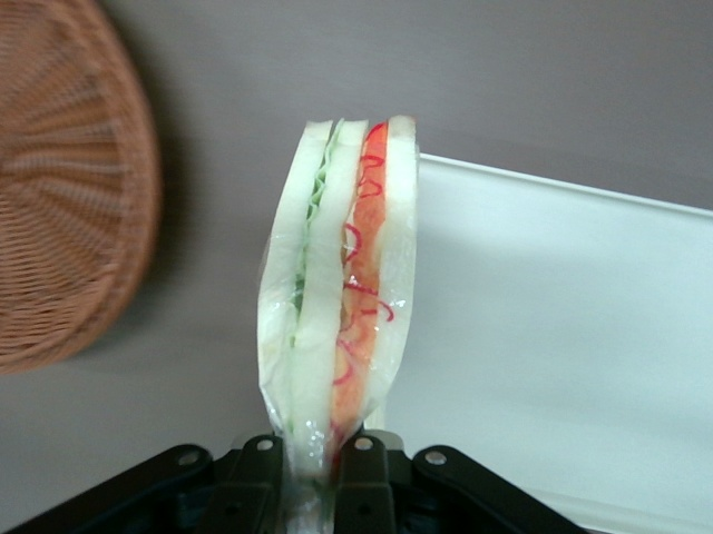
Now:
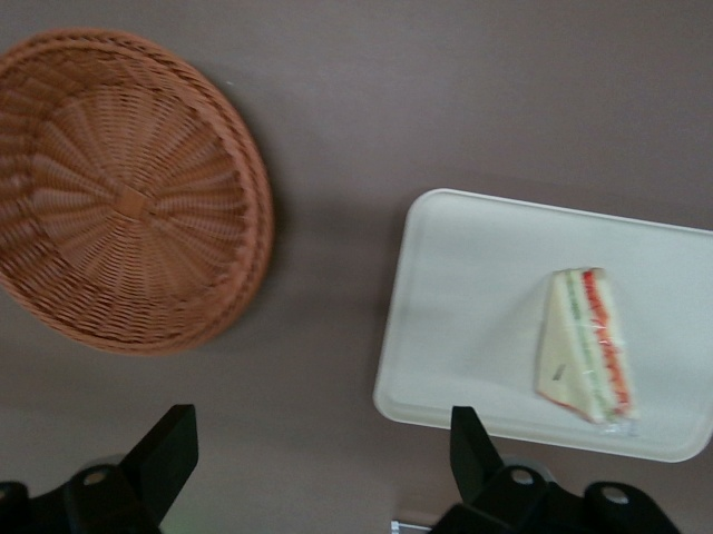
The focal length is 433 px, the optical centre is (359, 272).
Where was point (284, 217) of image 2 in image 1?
[193, 188]
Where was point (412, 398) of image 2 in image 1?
hidden
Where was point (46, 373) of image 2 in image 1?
out of view
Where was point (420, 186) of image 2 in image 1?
hidden
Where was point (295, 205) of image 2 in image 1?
[208, 171]
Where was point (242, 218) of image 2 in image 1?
[125, 185]
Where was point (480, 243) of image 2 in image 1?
[463, 233]
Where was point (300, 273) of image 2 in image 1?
[215, 267]
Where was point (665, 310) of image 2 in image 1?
out of view
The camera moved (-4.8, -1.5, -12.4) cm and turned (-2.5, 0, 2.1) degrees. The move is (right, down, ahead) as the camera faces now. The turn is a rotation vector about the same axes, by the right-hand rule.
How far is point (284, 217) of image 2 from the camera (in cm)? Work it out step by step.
Same point in image 1: (193, 188)
Lens distortion: small
Corrected for the turn = (193, 188) rotated by (2.5, 0, -2.1) degrees = (188, 174)
Parallax in x = 188 - 284 = -96 px
Pixels from centre = 188 - 359 = -171 px
Depth = (focal length · move right - pixels from centre · move ahead) / parallax = (433 · (-4.8) - (-171) · (-12.4)) / (-96) = (-2078.4 - 2120.4) / (-96) = -4198.8 / (-96) = 43.7 cm
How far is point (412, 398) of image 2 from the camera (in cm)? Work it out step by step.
Same point in image 1: hidden, so can't triangulate
Depth ≈ 49.1 cm
